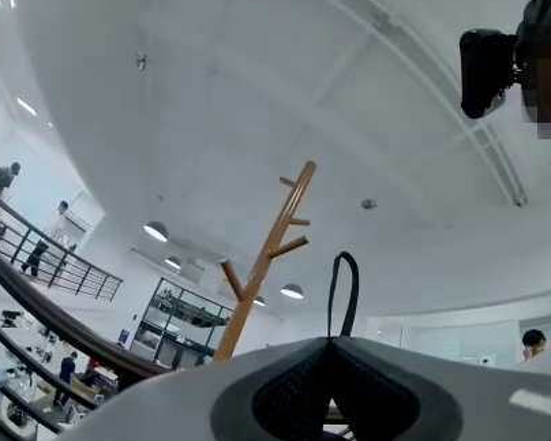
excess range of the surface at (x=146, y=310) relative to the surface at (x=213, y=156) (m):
2.65
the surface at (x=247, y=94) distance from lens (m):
2.56
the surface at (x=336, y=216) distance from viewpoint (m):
3.71
